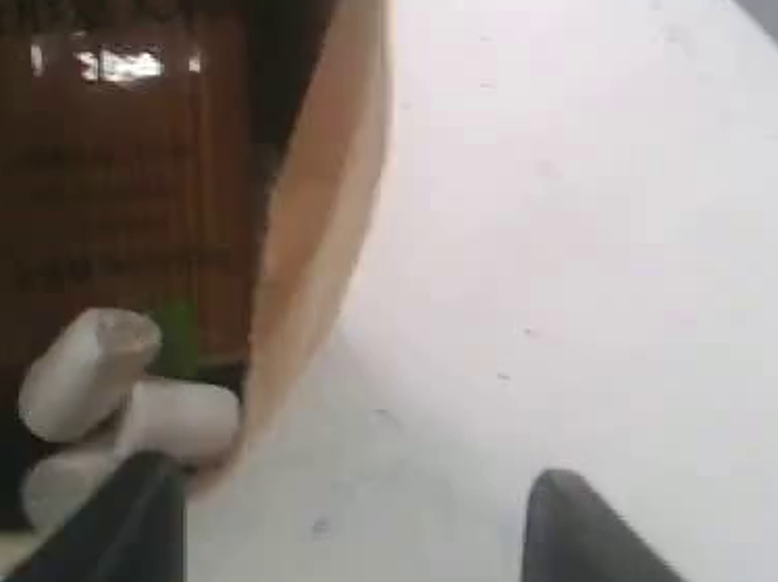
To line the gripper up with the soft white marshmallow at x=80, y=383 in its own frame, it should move 6.6 centimeters to the left and 4.2 centimeters down.
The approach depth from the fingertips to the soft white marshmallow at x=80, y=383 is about 12.3 centimeters.
